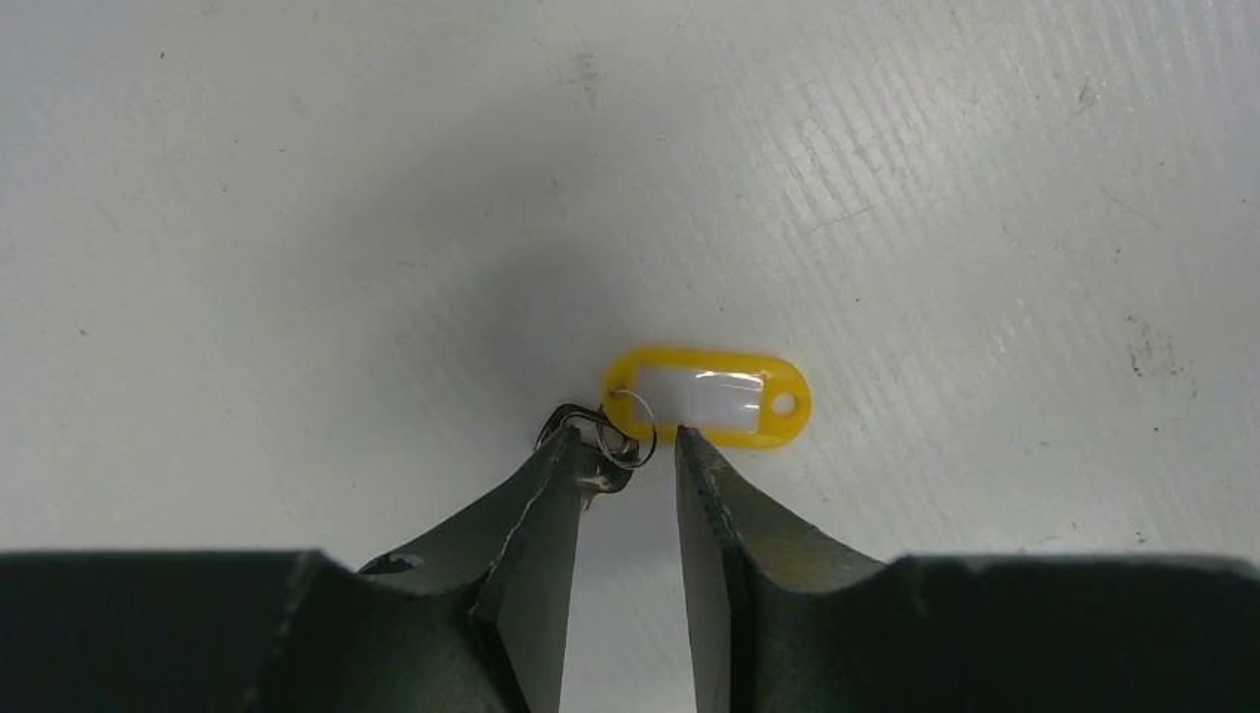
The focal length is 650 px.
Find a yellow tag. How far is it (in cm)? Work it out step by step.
Pixel: (737, 394)
Endpoints: (605, 389), (810, 406)
Size in the image = sqrt((810 - 605)**2 + (406 - 389)**2) = 206 px
Actual size ~ 4.9 cm
Distance from the camera = focal length * actual size / size in the image = 650 * 4.9 / 206 = 15.5 cm
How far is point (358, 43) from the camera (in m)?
0.143
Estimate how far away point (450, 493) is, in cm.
16.9
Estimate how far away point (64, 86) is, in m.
0.151
